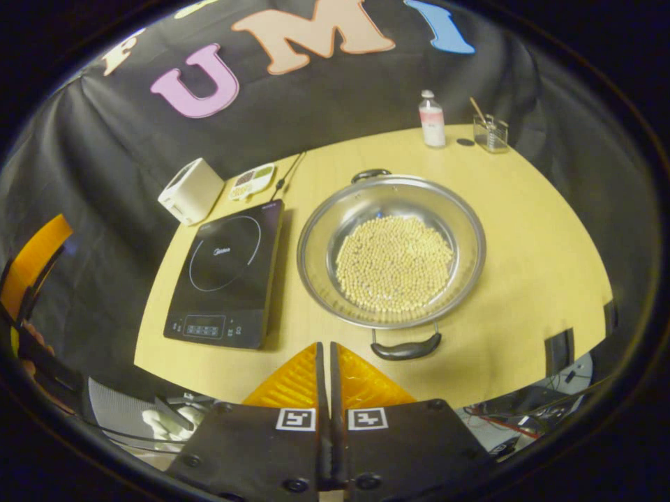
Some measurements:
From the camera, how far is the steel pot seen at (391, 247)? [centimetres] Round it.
Approximately 36 centimetres.

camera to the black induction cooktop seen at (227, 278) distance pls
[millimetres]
About 367 millimetres.

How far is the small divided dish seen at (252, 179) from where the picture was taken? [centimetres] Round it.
Around 64 centimetres.

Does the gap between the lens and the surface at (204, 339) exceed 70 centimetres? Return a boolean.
False

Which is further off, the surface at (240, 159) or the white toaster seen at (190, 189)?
The surface at (240, 159).

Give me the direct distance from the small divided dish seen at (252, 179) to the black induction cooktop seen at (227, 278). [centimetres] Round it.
Approximately 42 centimetres.

